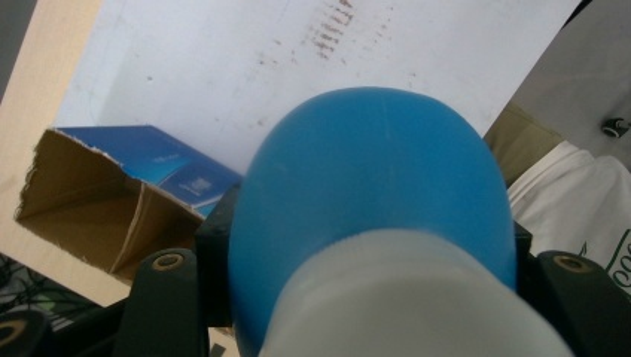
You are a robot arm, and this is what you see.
Depth estimate for the point at (x=151, y=179), please.
29.2 centimeters
For this image, determine the depth of the point at (x=39, y=119).
47.8 centimeters
distance from the point at (x=478, y=23) to the point at (x=39, y=119)?
62.9 centimeters
From the camera, how far is the point at (x=478, y=23)?
40.1 centimeters
